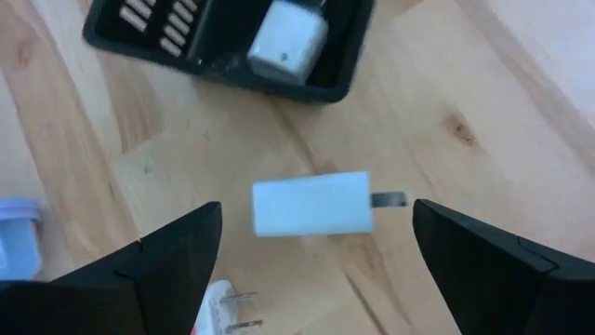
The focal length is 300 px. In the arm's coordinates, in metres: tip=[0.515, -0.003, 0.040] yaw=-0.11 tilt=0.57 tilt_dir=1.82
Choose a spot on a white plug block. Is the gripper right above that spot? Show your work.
White plug block: at (311, 202)
Going straight down, the gripper lands at: (327, 216)
Gap right in the picture ≈ -0.006 m
Gap up in the picture ≈ 0.005 m
Picture right, in the arm's axes = (cos(yaw), sin(yaw)) = (cos(-0.11), sin(-0.11)) = (0.994, -0.110)
Picture up, in the arm's axes = (-sin(yaw), cos(yaw)) = (0.110, 0.994)
Move = gap right × picture right + gap up × picture up = -0.006 × (0.994, -0.110) + 0.005 × (0.110, 0.994) = (-0.005, 0.006) m
Target = tip + move = (0.515, -0.003) + (-0.005, 0.006) = (0.510, 0.003) m
Length of the move = √((-0.005)² + 0.006²) = 0.008 m
Lined up (within 0.02 m)? 0.008 < 0.02, so yes
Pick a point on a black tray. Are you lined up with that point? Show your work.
Black tray: at (166, 33)
Going straight down, the gripper lands at: (327, 216)
Gap right in the picture ≈ -0.082 m
Gap up in the picture ≈ 0.092 m
Picture right, in the arm's axes = (cos(yaw), sin(yaw)) = (cos(-0.11), sin(-0.11)) = (0.994, -0.110)
Picture up, in the arm's axes = (-sin(yaw), cos(yaw)) = (0.110, 0.994)
Move = gap right × picture right + gap up × picture up = -0.082 × (0.994, -0.110) + 0.092 × (0.110, 0.994) = (-0.071, 0.100) m
Target = tip + move = (0.515, -0.003) + (-0.071, 0.100) = (0.444, 0.097) m
Length of the move = √((-0.071)² + 0.100²) = 0.123 m
Lined up (within 0.02 m)? 0.123 ≥ 0.02, so no
